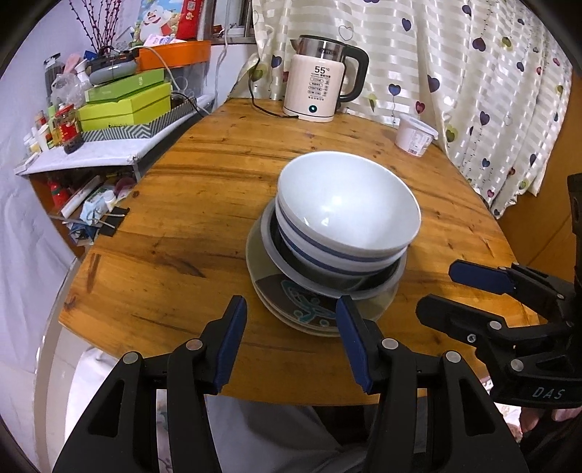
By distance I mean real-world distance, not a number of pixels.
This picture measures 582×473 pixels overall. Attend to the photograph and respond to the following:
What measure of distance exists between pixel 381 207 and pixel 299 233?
0.09 m

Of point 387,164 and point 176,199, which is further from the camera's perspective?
point 387,164

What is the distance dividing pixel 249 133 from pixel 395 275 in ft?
1.32

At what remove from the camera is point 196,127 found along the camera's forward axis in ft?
1.40

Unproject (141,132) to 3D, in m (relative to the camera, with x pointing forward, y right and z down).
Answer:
(0.375, -0.332, -0.250)

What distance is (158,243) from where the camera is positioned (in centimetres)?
22.4

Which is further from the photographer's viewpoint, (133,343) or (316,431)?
(316,431)

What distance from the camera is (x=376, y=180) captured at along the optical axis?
186mm

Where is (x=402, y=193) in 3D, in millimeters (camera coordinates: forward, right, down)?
(171, 97, -43)

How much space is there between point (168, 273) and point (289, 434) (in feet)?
0.82

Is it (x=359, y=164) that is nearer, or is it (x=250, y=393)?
(x=250, y=393)

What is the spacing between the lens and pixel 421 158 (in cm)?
51.4

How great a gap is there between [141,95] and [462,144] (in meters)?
1.07

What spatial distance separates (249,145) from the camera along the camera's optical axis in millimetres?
385

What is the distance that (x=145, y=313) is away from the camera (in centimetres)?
17.3

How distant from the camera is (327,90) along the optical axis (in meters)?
0.46

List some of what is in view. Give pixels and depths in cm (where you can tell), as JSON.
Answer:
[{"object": "round wooden counter", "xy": [204, 189], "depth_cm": 29.1}, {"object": "cluttered shelf", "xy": [91, 153]}, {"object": "kettle", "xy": [320, 91], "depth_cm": 46.0}, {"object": "dark-lined shallow bowl", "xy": [276, 254], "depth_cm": 15.6}, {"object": "white bowl", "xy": [346, 207], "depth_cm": 19.2}, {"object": "white tub", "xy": [415, 134], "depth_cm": 45.2}]

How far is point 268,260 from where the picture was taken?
192mm
